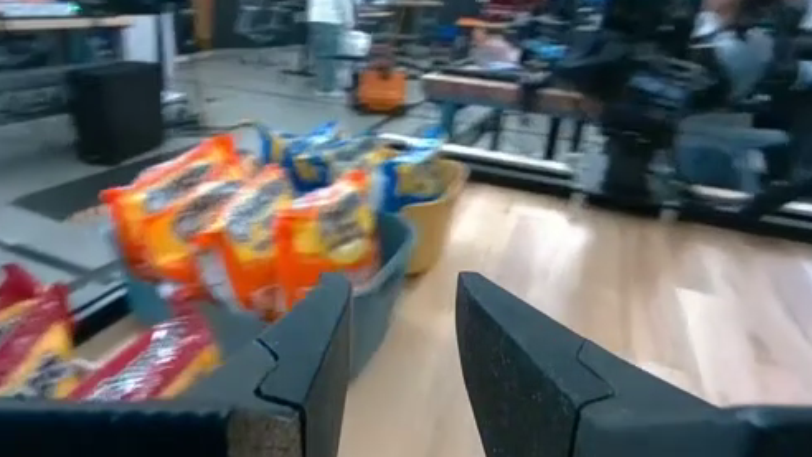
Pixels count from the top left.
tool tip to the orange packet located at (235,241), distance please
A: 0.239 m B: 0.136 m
A
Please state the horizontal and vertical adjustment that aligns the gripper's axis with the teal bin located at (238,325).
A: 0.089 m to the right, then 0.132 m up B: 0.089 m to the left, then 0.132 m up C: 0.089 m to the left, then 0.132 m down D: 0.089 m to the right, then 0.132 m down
C
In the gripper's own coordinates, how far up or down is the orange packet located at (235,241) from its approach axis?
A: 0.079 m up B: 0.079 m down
B
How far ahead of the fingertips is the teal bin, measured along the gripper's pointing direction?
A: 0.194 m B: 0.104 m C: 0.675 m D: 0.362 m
A
